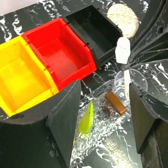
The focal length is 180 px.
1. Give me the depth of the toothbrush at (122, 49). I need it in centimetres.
21 centimetres
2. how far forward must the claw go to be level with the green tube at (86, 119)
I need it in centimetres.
5 centimetres
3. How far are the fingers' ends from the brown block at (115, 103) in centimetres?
27 centimetres
